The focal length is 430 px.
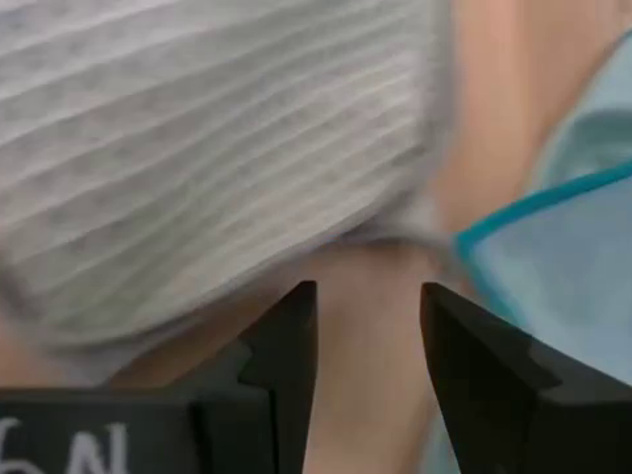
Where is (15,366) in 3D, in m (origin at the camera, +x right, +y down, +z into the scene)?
(-0.070, 0.030, 0.100)

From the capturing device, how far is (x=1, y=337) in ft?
0.33

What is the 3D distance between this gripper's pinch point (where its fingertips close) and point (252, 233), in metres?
0.04

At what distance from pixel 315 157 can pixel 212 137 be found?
0.102 ft

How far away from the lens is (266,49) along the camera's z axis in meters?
0.11

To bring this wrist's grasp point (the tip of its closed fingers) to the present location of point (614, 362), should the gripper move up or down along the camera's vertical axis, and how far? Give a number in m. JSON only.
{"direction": "down", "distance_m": 0.031}

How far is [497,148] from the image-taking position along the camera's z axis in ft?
0.55

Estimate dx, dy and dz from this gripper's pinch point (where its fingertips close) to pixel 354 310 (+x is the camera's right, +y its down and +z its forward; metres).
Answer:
(-0.001, 0.004, 0.024)

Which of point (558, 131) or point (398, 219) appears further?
point (558, 131)

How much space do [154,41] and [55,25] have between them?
19mm

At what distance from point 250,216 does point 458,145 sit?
0.296 feet

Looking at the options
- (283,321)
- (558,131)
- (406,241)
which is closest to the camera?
(283,321)

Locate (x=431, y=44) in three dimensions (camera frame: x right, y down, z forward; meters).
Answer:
(0.041, -0.068, 0.151)

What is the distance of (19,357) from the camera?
0.10 meters

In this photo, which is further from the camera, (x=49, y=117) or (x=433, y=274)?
(x=433, y=274)

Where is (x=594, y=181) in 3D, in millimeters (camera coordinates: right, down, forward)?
(118, -24, 179)

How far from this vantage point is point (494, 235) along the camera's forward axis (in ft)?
0.52

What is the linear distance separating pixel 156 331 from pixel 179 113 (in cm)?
5.3

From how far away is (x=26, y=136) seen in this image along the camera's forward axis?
3.54 inches

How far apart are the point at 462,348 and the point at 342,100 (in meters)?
0.08

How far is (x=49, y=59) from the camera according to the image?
0.09 meters

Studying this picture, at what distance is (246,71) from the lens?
0.10m

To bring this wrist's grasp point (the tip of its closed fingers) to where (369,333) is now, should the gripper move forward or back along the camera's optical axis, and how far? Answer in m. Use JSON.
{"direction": "forward", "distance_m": 0.025}

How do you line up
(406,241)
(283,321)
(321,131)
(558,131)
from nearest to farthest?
(283,321) < (321,131) < (406,241) < (558,131)

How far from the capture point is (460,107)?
16.5cm

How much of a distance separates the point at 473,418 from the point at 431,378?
16 mm

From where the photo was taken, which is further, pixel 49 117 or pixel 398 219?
pixel 398 219
